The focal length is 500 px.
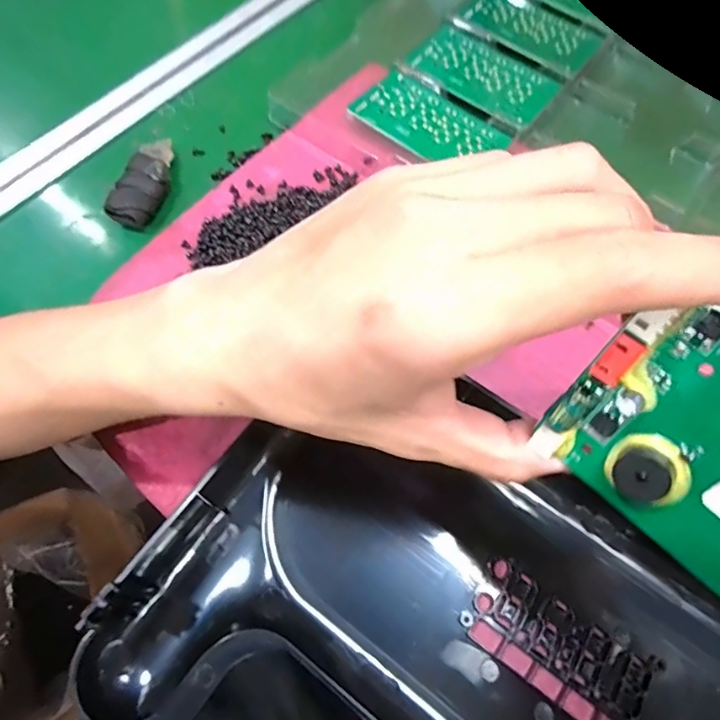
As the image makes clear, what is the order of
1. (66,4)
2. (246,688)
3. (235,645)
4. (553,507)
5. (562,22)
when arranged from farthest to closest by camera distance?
(66,4) > (562,22) > (246,688) > (553,507) > (235,645)

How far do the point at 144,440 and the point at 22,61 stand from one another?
1.16 metres

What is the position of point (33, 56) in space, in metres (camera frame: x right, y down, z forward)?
(-0.671, -0.623, 1.032)

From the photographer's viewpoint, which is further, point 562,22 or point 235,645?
point 562,22

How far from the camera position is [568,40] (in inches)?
15.43

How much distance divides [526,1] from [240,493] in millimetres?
436

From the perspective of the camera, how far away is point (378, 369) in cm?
11.6

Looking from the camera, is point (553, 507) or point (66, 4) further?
point (66, 4)

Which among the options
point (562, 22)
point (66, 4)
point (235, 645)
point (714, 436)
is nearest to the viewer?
point (714, 436)

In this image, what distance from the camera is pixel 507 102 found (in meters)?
0.36

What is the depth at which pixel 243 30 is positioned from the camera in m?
0.42

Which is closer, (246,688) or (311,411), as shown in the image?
(311,411)

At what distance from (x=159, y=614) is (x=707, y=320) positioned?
0.24m

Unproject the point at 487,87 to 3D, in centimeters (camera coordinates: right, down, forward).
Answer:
(9.4, -20.0, 36.9)

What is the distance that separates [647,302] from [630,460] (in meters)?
0.05

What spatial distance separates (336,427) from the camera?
145mm

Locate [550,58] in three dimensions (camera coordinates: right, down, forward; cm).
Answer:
(14.5, -23.0, 38.4)

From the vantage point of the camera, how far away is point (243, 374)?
0.14 metres

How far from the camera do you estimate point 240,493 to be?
24.7 centimetres

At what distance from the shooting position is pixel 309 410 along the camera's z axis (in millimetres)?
140

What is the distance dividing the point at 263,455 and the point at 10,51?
1201 millimetres

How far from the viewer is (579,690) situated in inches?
8.87

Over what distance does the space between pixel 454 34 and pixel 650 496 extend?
0.39m
